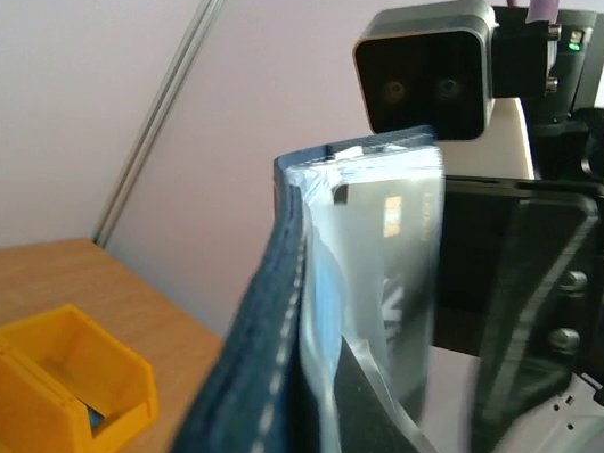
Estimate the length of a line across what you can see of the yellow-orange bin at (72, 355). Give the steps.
True size ≈ 18.3 cm
Edge pixels: (42, 313), (133, 437)
Apparent size = √((133 − 42)² + (437 − 313)²) = 154 px
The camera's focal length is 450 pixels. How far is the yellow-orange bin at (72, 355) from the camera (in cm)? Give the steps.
Distance from the camera = focal length × true size ÷ apparent size = 450 × 18.3 ÷ 154 = 53.5 cm
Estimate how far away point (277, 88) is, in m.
0.847
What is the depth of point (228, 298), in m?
0.875
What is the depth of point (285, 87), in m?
0.843
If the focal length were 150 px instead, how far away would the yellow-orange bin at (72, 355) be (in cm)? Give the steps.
Distance from the camera = focal length × true size ÷ apparent size = 150 × 18.3 ÷ 154 = 17.8 cm
